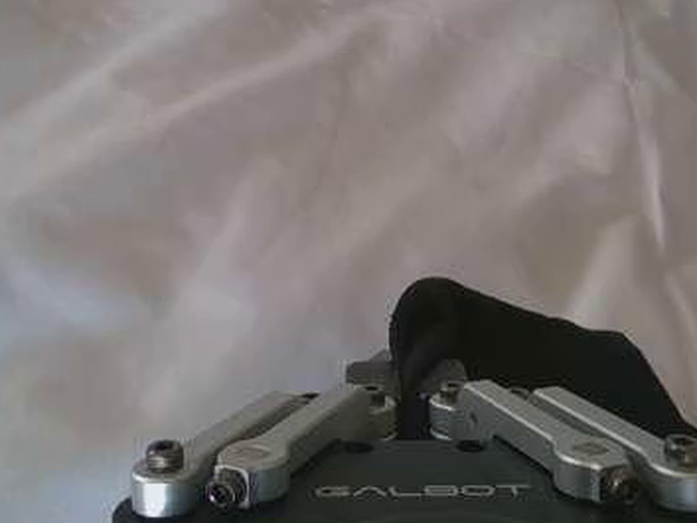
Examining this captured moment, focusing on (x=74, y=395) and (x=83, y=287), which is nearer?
(x=74, y=395)

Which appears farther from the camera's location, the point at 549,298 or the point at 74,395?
the point at 549,298

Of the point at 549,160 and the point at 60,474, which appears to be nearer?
the point at 60,474

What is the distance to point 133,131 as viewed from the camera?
33.1cm

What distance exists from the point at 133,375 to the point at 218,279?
0.174ft

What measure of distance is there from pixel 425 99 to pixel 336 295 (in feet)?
0.552

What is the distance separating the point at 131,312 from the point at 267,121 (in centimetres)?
13.6

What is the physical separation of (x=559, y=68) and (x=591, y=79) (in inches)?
0.87

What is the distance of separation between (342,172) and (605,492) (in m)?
0.242

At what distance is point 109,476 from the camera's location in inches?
9.01

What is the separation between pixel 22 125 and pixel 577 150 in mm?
289

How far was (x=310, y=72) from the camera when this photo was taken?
16.28 inches

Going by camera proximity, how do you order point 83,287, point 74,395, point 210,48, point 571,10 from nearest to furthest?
point 74,395 → point 83,287 → point 210,48 → point 571,10

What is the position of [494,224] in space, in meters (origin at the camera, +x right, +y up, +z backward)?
(0.069, 0.018, -0.366)

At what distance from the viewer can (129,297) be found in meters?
0.272

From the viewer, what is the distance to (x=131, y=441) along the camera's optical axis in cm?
23.7

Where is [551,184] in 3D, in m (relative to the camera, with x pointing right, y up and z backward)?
(0.107, 0.041, -0.403)

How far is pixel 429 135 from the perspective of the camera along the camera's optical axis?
1.328ft

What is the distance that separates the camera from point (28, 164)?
298 mm

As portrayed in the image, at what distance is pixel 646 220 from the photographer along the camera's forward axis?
40.6cm

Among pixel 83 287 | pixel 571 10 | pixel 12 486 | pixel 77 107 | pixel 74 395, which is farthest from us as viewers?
pixel 571 10

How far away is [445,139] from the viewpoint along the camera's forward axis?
406 mm

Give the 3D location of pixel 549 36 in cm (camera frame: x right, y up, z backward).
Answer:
(13.9, 15.6, -52.3)
